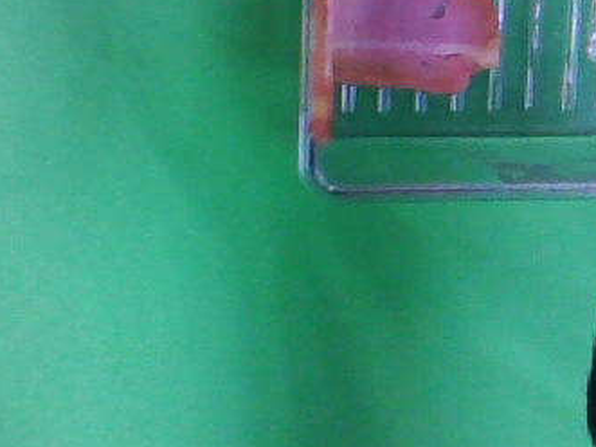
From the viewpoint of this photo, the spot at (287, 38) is 0.26 meters away.
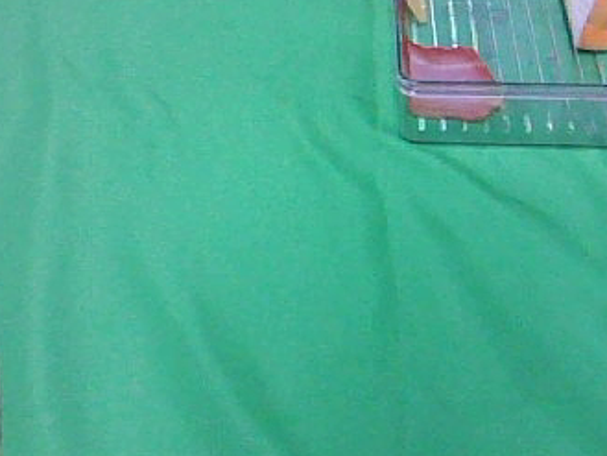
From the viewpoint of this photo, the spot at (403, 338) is 0.40 meters away.
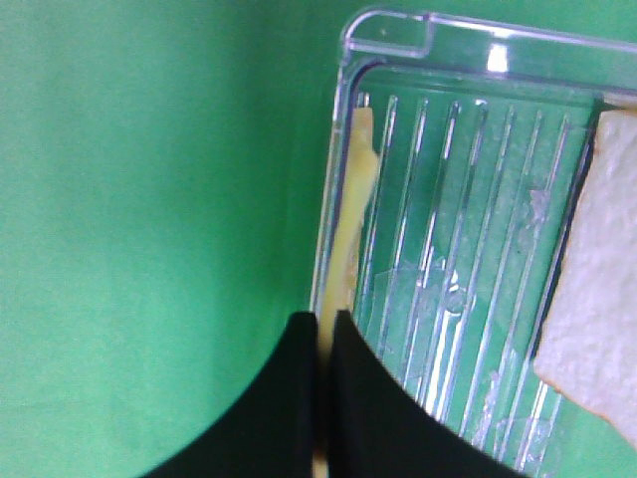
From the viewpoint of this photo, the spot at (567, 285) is 0.19 meters away.
